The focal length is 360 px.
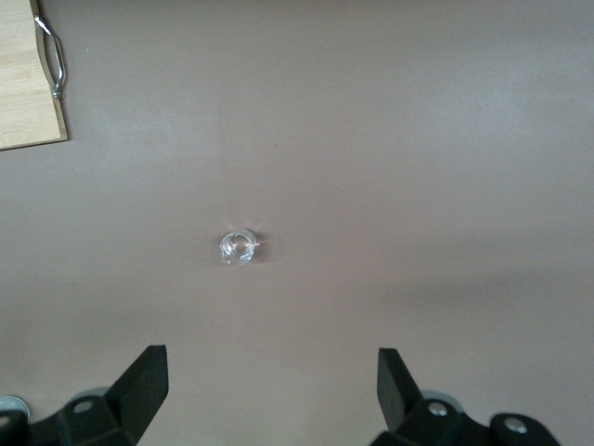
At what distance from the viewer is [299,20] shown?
0.523 m

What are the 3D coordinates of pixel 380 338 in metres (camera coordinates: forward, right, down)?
(0.594, 0.136, 0.189)

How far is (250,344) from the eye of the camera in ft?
1.969

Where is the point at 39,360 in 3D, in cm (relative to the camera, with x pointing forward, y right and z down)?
(61.1, -44.6, 23.4)

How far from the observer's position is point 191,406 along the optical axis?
2.032 feet

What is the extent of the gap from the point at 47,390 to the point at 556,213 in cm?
89.7

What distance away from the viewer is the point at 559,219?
22.00 inches

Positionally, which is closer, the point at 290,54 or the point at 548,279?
the point at 290,54

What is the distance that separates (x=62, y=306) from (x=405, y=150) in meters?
0.613

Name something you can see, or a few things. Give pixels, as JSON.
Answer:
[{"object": "glass", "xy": [238, 248]}]

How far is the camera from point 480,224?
0.562 metres

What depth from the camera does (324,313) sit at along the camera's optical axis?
1.934ft

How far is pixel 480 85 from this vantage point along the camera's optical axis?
532 millimetres

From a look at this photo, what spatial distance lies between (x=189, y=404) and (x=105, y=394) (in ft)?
1.892

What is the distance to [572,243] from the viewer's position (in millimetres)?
564

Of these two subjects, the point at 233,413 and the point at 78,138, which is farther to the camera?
the point at 233,413

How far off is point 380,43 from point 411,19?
54mm

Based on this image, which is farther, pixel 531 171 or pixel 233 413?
pixel 233 413
